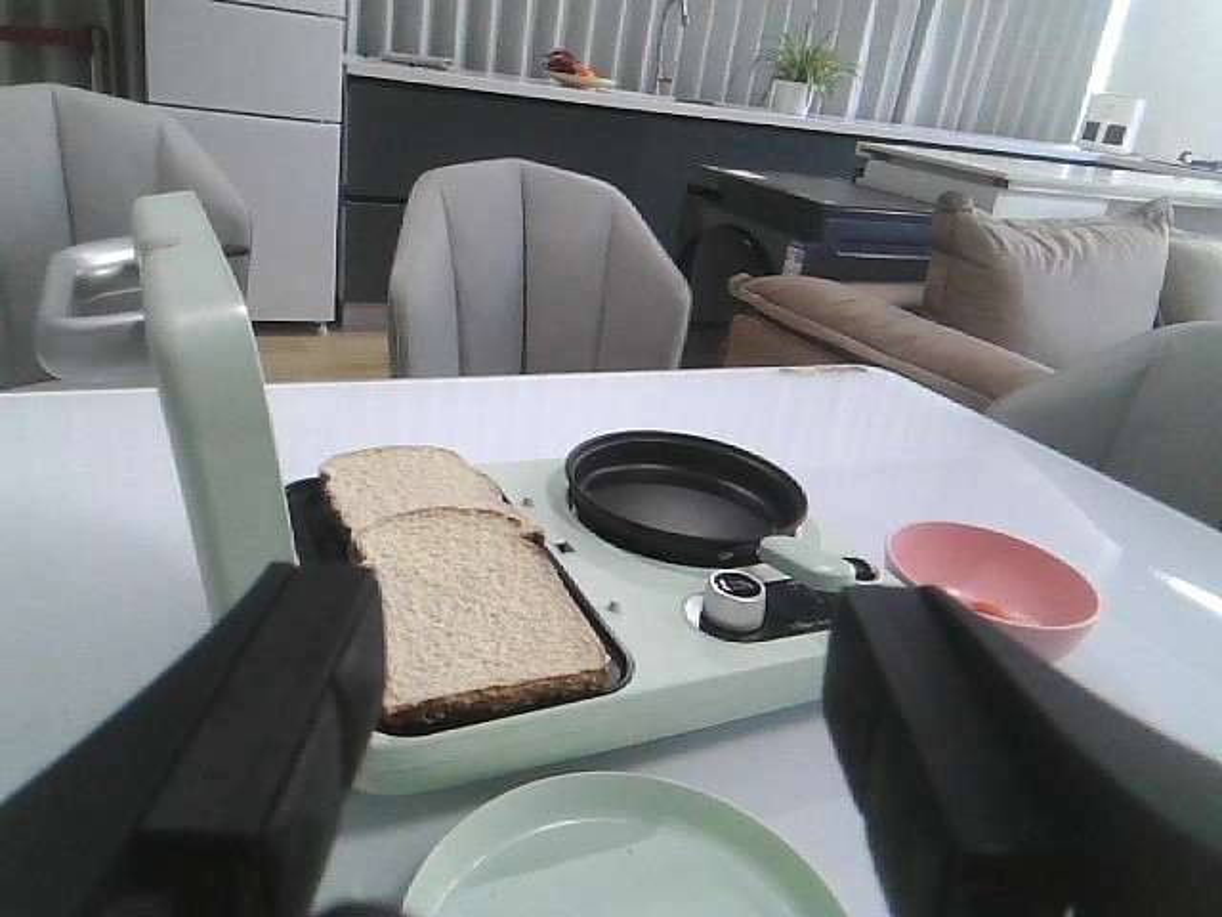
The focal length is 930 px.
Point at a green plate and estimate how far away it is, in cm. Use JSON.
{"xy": [621, 849], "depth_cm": 42.8}
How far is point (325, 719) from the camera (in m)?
0.086
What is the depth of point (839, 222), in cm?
230.8
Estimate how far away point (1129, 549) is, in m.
0.821
